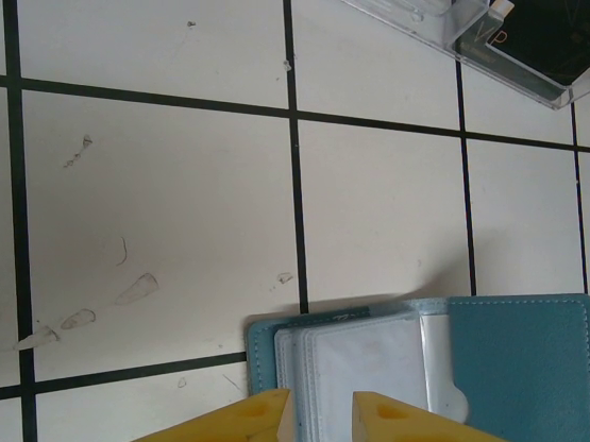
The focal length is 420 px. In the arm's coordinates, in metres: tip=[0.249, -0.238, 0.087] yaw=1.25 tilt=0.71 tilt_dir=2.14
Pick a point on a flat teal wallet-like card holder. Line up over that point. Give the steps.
Flat teal wallet-like card holder: pixel (521, 394)
Going straight down, the gripper lands at: (224, 358)
Offset right in the picture ~ 0.119 m
Offset up in the picture ~ -0.018 m
Picture right, in the arm's axes = (cos(yaw), sin(yaw)) = (cos(1.25), sin(1.25)) = (0.315, 0.949)
Picture up, in the arm's axes = (-sin(yaw), cos(yaw)) = (-0.949, 0.315)
Move = offset right * picture right + offset up * picture up = 0.119 * (0.315, 0.949) + (-0.018) * (-0.949, 0.315) = (0.055, 0.107) m
Goal = tip + move = (0.249, -0.238) + (0.055, 0.107) = (0.304, -0.131) m
Distance to move = sqrt(0.055**2 + 0.107**2) = 0.120 m
Already lined up (within 0.02 m)? 0.120 >= 0.02, so no
